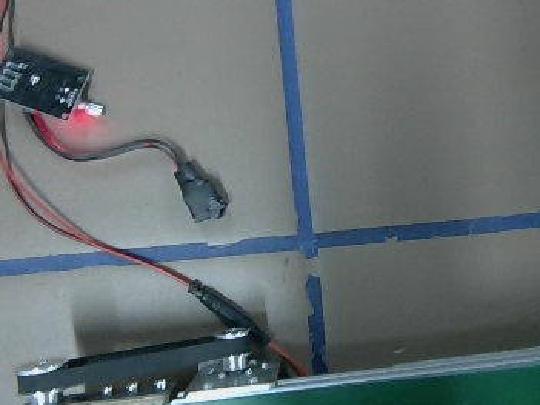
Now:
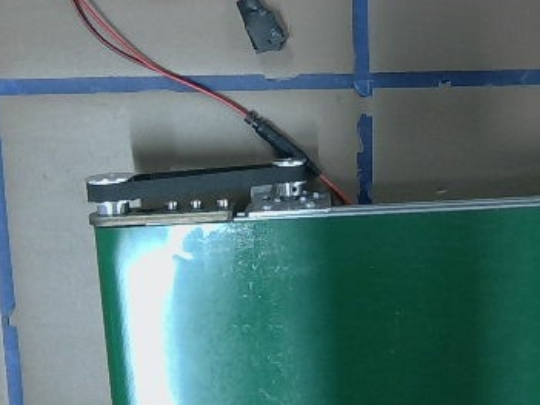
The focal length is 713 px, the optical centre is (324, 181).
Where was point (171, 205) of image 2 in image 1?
[106, 391]
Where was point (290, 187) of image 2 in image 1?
[234, 360]
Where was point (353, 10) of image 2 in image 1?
[292, 172]
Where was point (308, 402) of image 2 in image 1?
out of view
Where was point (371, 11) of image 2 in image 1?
[310, 172]
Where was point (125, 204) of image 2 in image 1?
[58, 393]
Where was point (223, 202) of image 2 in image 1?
[161, 384]
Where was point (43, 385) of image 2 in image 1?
out of view
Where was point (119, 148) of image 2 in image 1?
[60, 328]
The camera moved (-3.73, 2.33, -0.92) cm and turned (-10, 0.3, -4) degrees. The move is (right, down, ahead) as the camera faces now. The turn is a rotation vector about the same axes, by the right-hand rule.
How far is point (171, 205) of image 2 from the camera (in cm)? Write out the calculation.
Same point in image 1: (106, 391)
Lens distortion: small
Corrected for the turn = (106, 391) rotated by (10, -0.3, 4) degrees = (100, 246)
Disparity in x = 100 − 171 = -71 px
Pixels from centre = 100 − 324 = -224 px
Depth = (focal length × move right − pixels from centre × move ahead) / disparity = (713 × (-3.73) − (-224) × (-0.92)) / (-71) = (-2659.49 − 206.08) / (-71) = -2865.57 / (-71) = 40.4 cm
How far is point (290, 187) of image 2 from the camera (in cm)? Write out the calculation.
Same point in image 1: (234, 360)
Lens distortion: small
Corrected for the turn = (234, 360) rotated by (10, -0.3, 4) degrees = (225, 226)
Disparity in x = 225 − 290 = -65 px
Pixels from centre = 225 − 324 = -99 px
Depth = (focal length × move right − pixels from centre × move ahead) / disparity = (713 × (-3.73) − (-99) × (-0.92)) / (-65) = (-2659.49 − 91.08) / (-65) = -2750.57 / (-65) = 42.3 cm
